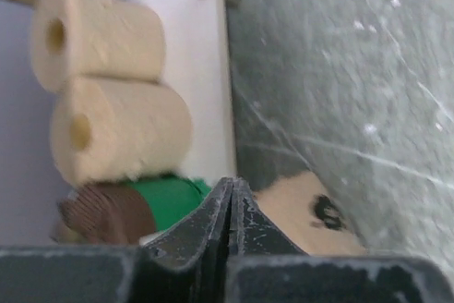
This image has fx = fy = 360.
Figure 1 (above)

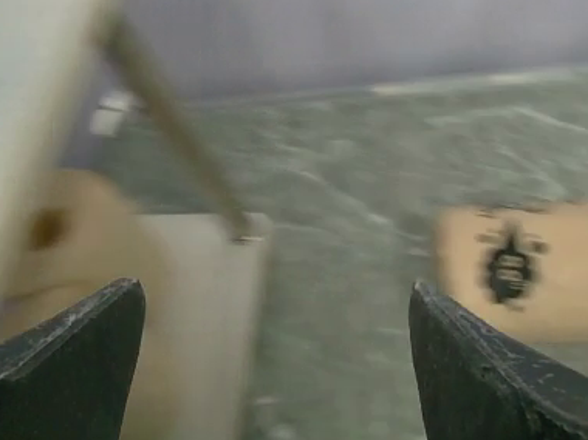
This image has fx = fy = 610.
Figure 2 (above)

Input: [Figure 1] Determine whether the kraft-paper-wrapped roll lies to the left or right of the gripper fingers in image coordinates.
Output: left
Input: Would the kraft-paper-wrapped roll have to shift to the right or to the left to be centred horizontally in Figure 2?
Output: left
